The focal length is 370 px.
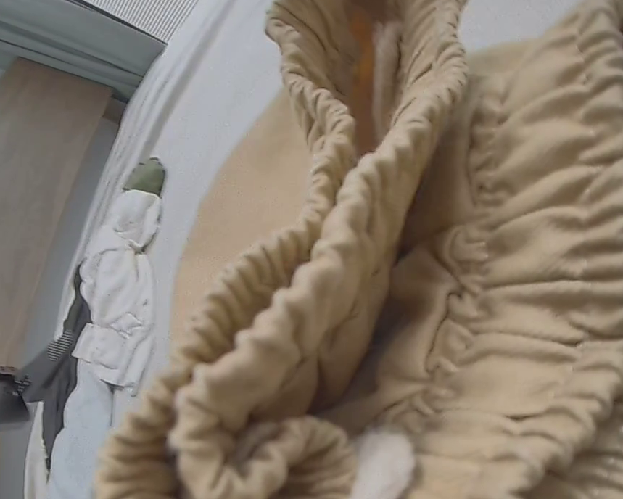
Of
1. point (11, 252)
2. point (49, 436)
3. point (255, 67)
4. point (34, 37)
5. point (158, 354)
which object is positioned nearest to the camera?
point (158, 354)

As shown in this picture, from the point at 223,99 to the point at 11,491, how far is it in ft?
3.26

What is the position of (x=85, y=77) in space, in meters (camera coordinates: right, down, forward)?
(-0.794, -0.646, 1.171)

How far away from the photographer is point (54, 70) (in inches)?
43.92

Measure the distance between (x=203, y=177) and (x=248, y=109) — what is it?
7.9 centimetres

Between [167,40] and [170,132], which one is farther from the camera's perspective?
[167,40]

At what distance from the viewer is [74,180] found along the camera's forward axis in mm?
1060

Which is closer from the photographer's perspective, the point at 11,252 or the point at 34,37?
the point at 11,252

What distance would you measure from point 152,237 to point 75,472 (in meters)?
0.30

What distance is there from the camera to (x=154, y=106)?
2.500ft

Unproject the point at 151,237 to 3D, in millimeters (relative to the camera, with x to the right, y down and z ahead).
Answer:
(-188, -17, 423)

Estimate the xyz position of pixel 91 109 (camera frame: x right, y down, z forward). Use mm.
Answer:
(-749, -509, 1158)

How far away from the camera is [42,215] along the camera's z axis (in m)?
0.92

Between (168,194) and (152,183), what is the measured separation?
0.05 m

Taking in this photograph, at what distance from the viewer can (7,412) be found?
0.670ft

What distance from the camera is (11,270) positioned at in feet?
2.66

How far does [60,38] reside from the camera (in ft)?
3.31

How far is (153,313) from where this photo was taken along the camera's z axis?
34.0cm

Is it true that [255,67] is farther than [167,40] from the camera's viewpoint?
No

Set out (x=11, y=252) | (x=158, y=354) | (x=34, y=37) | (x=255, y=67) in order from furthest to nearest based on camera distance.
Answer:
(x=34, y=37)
(x=11, y=252)
(x=255, y=67)
(x=158, y=354)

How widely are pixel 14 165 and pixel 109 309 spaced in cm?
91.6

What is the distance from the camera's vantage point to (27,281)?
0.83 metres

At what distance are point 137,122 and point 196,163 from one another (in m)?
0.64
